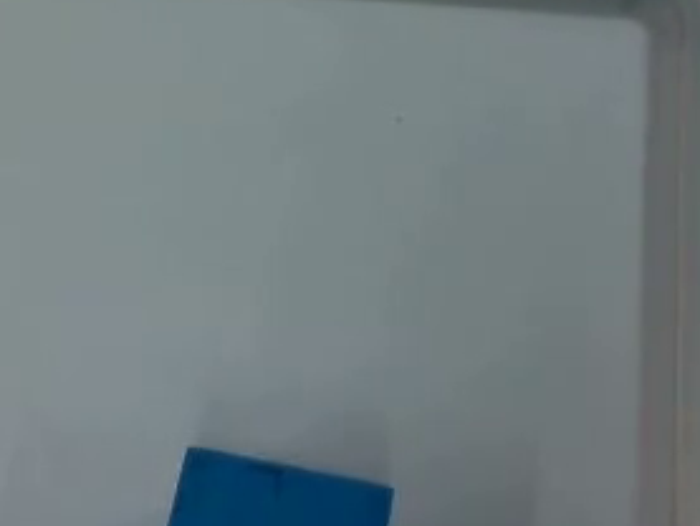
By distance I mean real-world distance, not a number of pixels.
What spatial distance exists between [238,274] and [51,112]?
0.257 ft

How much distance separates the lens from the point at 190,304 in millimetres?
428

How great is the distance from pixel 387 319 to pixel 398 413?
27 mm

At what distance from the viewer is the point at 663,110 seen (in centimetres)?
45.1

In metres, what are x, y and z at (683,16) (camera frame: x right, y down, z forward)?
(0.098, -0.073, 0.463)

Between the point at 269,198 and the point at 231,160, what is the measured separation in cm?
1.7

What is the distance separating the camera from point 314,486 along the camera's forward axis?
1.161 feet

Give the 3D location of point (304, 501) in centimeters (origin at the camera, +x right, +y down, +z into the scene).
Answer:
(-1.0, 5.4, 35.2)

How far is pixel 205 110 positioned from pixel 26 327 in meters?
0.084

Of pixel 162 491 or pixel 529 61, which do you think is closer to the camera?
pixel 162 491

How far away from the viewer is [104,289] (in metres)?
0.430

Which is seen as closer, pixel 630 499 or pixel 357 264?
pixel 630 499

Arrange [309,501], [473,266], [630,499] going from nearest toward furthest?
[309,501] → [630,499] → [473,266]

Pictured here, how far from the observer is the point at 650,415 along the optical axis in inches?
16.29

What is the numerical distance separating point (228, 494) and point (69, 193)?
128mm

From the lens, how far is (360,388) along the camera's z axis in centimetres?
41.7

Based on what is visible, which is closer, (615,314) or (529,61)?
(615,314)

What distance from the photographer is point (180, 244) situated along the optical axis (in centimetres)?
43.5

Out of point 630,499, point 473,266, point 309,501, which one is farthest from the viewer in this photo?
point 473,266

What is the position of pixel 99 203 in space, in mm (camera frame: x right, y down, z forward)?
(-72, -17, 441)

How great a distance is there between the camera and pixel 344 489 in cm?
35.4

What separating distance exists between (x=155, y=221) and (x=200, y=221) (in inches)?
0.52

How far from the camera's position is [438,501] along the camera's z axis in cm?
40.5
